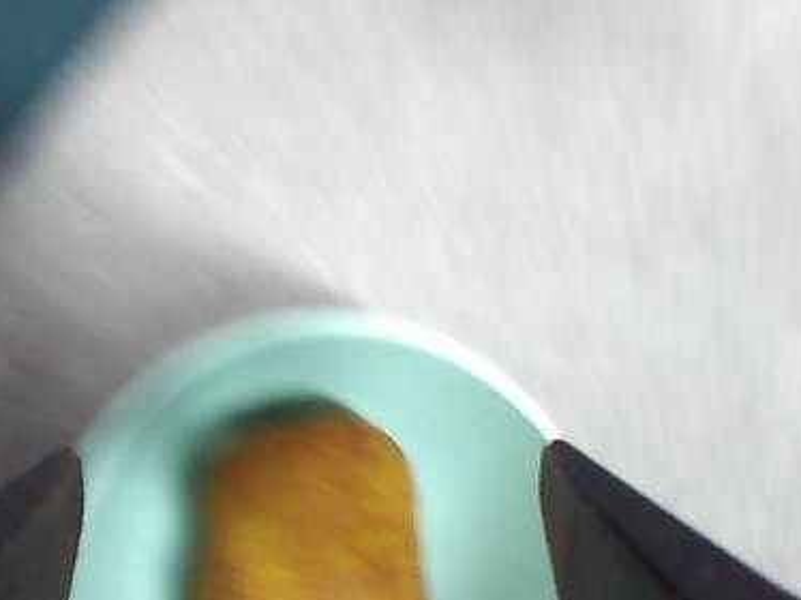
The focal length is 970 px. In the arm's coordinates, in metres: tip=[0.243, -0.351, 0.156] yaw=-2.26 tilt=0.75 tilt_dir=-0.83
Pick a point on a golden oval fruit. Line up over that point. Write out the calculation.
Golden oval fruit: pixel (311, 571)
Where the gripper would land: (269, 535)
Error right in the image ≈ 0.009 m
Error up in the image ≈ -0.007 m
Image right, in the arm's axes = (cos(yaw), sin(yaw)) = (cos(-2.26), sin(-2.26)) = (-0.636, -0.772)
Image up, in the arm's axes = (-sin(yaw), cos(yaw)) = (0.772, -0.636)
Move = error right × image right + error up × image up = 0.009 × (-0.636, -0.772) + (-0.007) × (0.772, -0.636) = (-0.011, -0.002) m
Goal = tip + move = (0.243, -0.351) + (-0.011, -0.002) = (0.232, -0.353) m
Distance to move = √((-0.011)² + (-0.002)²) = 0.011 m
Lined up before moving (within 0.02 m)? 0.011 < 0.02, so yes
